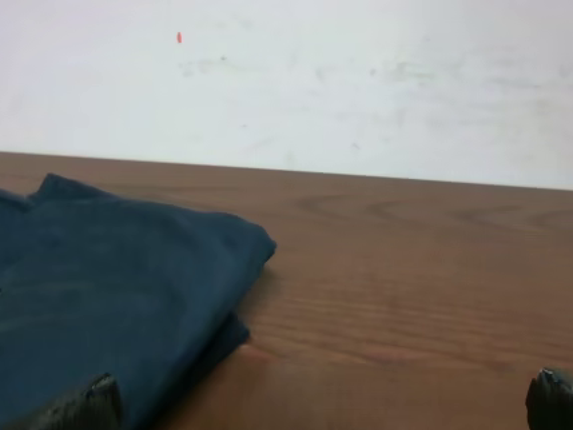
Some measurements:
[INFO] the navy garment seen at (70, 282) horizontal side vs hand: left
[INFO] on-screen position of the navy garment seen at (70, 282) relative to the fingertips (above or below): above
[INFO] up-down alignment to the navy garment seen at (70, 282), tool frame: 6.6 centimetres down
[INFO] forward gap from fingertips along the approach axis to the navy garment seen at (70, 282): 15.4 centimetres
